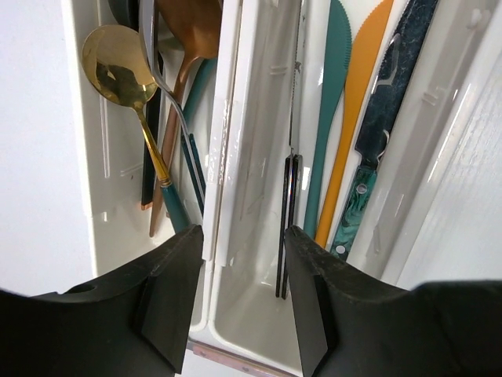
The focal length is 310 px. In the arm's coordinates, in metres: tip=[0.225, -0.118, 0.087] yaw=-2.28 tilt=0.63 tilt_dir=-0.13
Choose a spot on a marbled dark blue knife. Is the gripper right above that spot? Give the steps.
Marbled dark blue knife: at (384, 102)
Going straight down, the gripper lands at: (281, 183)
Gap right in the image ≈ 0.057 m
Gap up in the image ≈ 0.054 m
Image right, in the arm's axes = (cos(yaw), sin(yaw)) = (cos(-2.28), sin(-2.28)) = (-0.651, -0.759)
Image up, in the arm's axes = (-sin(yaw), cos(yaw)) = (0.759, -0.651)
Move = gap right · image right + gap up · image up = 0.057 · (-0.651, -0.759) + 0.054 · (0.759, -0.651) = (0.004, -0.078) m
Target = tip + move = (0.225, -0.118) + (0.004, -0.078) = (0.229, -0.196) m
Length of the move = √(0.004² + (-0.078)²) = 0.078 m
Lined up (within 0.02 m)? 0.078 ≥ 0.02, so no
